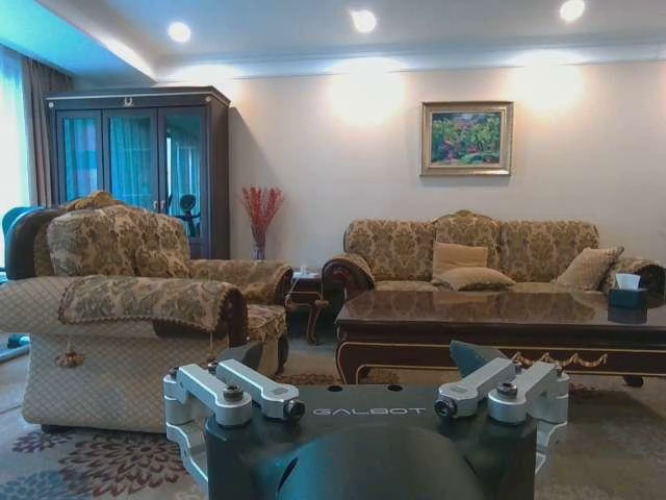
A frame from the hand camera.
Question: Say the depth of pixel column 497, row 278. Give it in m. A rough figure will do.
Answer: 2.9m

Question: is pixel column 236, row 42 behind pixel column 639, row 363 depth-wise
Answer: yes

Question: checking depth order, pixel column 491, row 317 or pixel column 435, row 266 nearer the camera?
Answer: pixel column 491, row 317

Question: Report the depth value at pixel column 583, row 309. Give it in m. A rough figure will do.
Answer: 1.9m

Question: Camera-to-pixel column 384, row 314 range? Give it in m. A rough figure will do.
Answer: 1.8m

